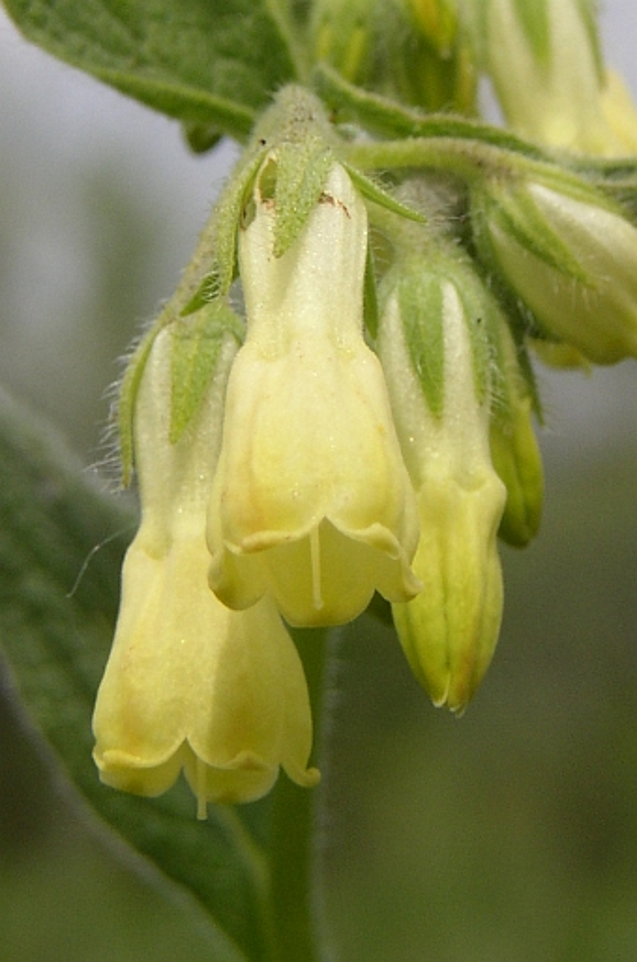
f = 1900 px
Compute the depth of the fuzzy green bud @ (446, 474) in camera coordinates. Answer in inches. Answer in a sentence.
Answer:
As far as I can tell, the fuzzy green bud @ (446, 474) is 2.7 inches from the camera.
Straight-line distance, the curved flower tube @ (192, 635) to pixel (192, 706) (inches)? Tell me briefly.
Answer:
Straight-line distance, the curved flower tube @ (192, 635) to pixel (192, 706): 0.1 inches.
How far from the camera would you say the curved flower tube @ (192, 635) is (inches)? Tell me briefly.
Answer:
The curved flower tube @ (192, 635) sits 2.5 inches from the camera.
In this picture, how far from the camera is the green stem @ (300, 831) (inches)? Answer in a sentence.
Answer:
The photo places the green stem @ (300, 831) at a depth of 3.2 inches.
